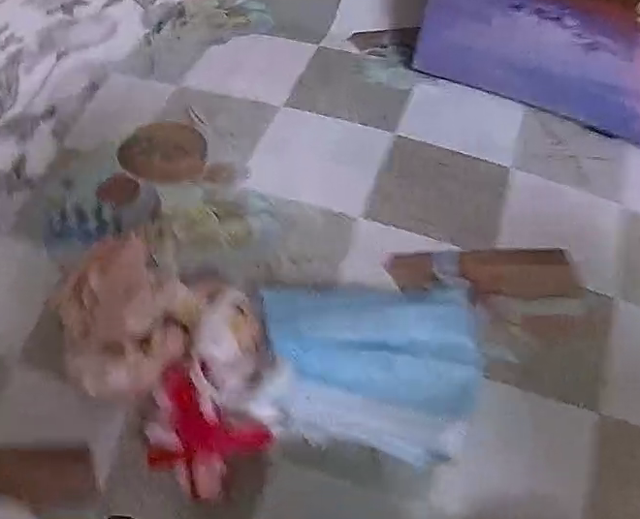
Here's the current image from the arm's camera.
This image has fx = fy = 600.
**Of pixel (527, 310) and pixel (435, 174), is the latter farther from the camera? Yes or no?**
Yes.

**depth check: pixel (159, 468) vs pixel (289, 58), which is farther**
Pixel (289, 58).

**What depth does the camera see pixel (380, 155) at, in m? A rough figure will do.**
About 0.32 metres.

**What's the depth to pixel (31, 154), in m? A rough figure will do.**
About 0.32 metres.

